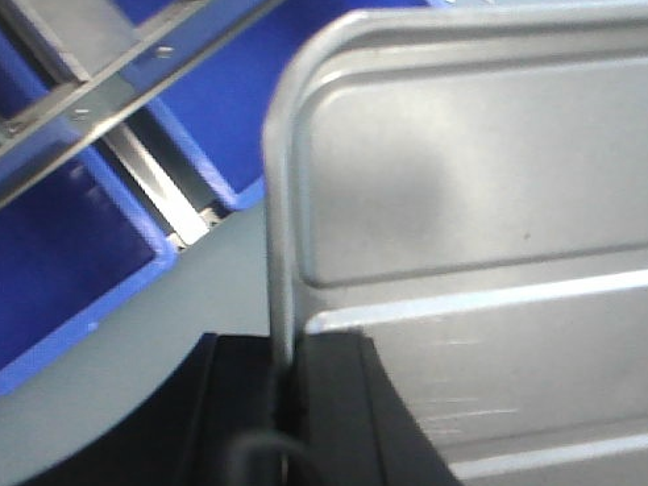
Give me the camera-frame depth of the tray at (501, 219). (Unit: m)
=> About 0.15 meters.
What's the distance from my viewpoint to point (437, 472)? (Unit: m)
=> About 0.08 meters.
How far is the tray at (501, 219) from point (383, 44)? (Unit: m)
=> About 0.05 meters.
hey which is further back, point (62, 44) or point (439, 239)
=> Point (62, 44).
